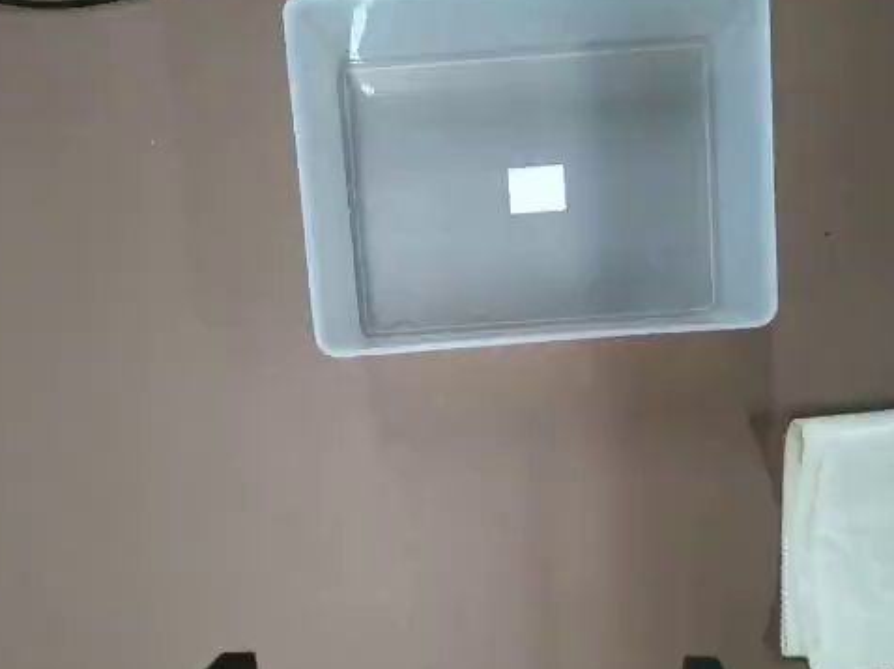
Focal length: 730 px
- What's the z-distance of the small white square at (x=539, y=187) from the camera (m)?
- ~0.590 m
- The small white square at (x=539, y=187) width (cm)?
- ~4.7 cm
